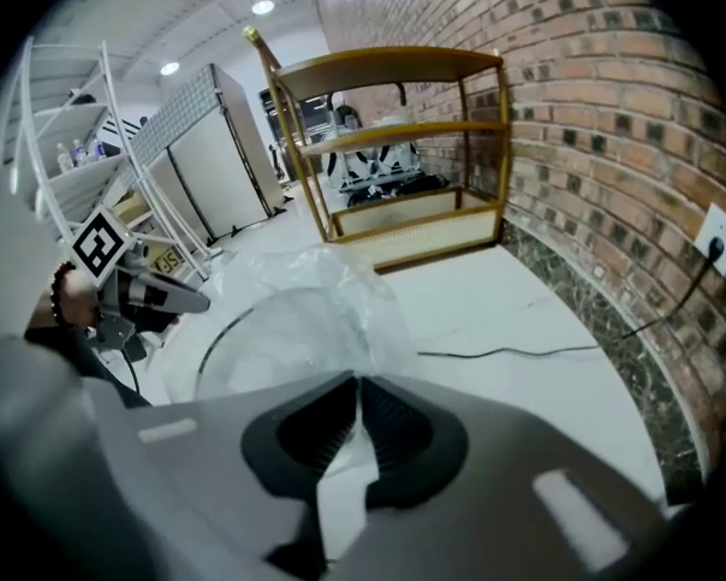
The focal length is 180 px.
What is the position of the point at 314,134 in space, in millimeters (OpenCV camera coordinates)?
(-1265, -4140, 3777)

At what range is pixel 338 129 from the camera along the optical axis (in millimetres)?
950

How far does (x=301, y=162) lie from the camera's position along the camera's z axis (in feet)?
1.317

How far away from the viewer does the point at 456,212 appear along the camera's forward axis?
1.734 ft

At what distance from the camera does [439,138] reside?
2.653ft

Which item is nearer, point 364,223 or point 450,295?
point 450,295

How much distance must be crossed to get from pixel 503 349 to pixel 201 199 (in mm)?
2749

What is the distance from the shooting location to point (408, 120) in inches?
38.06

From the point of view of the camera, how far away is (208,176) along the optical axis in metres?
1.362

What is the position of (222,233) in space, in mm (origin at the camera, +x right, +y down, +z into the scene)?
(-1721, -692, 1824)

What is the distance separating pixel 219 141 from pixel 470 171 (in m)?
2.160

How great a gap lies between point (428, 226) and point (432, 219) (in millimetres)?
26

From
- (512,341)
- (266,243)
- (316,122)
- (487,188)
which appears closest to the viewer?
(512,341)

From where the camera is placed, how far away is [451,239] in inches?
23.37

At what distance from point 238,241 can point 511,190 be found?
2.040 metres

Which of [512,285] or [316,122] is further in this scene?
[316,122]

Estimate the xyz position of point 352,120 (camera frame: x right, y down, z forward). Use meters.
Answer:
(-0.168, -3.146, 2.599)

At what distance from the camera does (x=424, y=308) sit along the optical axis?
0.514m

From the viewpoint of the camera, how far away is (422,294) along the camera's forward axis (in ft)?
1.827

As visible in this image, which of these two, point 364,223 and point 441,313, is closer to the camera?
point 441,313

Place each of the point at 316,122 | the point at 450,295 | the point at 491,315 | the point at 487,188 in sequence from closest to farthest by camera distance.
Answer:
the point at 491,315 < the point at 450,295 < the point at 487,188 < the point at 316,122

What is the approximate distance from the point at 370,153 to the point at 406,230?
962 millimetres

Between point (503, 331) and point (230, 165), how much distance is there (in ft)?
7.754
